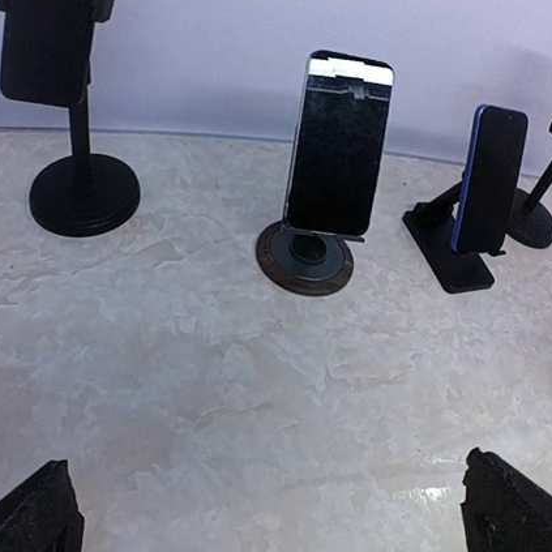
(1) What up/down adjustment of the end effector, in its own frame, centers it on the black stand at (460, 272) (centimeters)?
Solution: You'd move 12.4 cm down.
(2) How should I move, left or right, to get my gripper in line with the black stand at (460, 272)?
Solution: Pretty sure it's right.
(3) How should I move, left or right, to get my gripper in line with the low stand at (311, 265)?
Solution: Pretty sure it's right.
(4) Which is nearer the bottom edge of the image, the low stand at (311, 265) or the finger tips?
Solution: The finger tips are closer to the bottom edge than the low stand at (311, 265).
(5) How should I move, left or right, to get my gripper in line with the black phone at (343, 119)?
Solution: Pretty sure it's right.
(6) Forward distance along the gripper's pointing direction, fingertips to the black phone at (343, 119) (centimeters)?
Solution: 29.6 cm forward.
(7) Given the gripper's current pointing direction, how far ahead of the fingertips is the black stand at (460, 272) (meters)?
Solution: About 0.341 m.
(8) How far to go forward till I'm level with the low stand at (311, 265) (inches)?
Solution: About 12.3 in along the axis.
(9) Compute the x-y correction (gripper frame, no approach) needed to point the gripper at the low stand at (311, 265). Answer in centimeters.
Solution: Move the gripper 4.2 cm right and 10.1 cm down.
